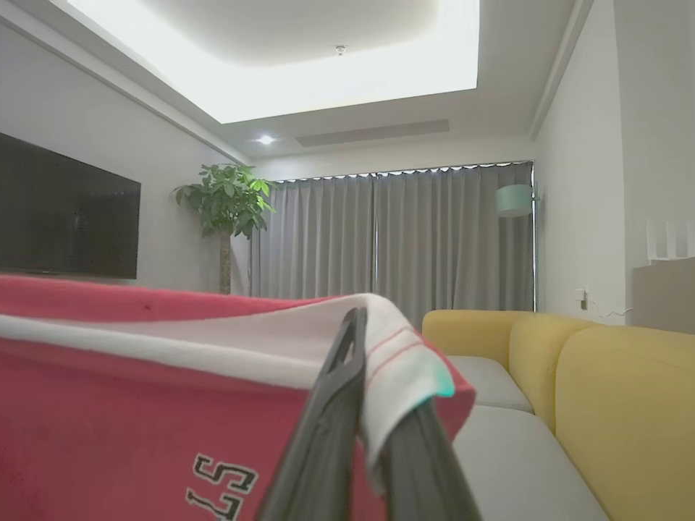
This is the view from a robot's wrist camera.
- Need the farther of the point at 105,273 and the plant @ 225,202 from the camera.
- the plant @ 225,202
